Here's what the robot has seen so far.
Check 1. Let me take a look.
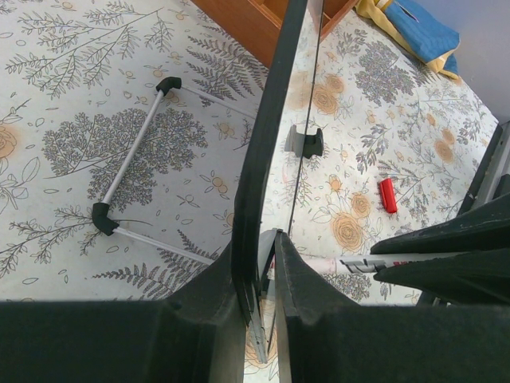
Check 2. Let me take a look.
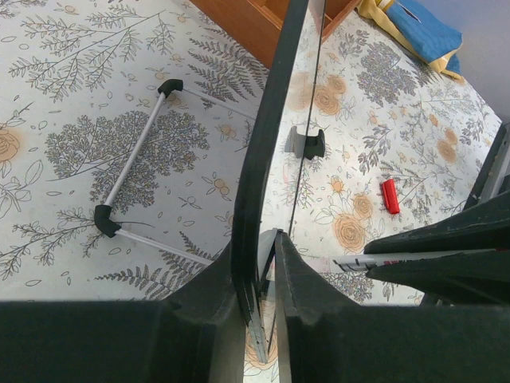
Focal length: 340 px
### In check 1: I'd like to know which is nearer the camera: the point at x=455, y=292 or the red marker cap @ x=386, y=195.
the point at x=455, y=292

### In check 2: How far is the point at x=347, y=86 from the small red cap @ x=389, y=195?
about 162 mm

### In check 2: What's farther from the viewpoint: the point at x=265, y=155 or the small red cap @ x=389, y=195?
the small red cap @ x=389, y=195

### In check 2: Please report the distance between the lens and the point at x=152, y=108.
about 308 mm

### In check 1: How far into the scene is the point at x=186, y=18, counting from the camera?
about 372 mm

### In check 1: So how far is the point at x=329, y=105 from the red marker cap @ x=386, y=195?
about 130 mm

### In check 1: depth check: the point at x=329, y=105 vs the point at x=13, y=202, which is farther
the point at x=329, y=105

